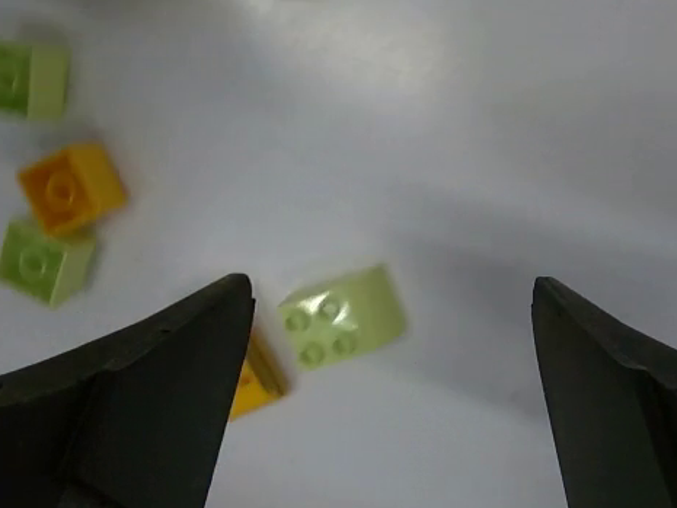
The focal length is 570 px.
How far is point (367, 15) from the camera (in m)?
0.244
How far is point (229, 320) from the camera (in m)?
0.133
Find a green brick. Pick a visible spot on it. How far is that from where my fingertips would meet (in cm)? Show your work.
Where the fingertips would meet: at (389, 289), depth ≈ 14.9 cm
Green brick: at (342, 315), depth ≈ 25.2 cm
Ahead = object depth - fingertip depth = 25.2 - 14.9 = 10.3 cm
Right of the fingertips ≈ -2.5 cm
Down from the fingertips ≈ 2.5 cm
Total distance = sqrt(ahead^2 + right^2 + down^2) = sqrt(10.3^2 + (-2.5)^2 + 2.5^2) = 10.9 cm
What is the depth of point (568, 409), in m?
0.115
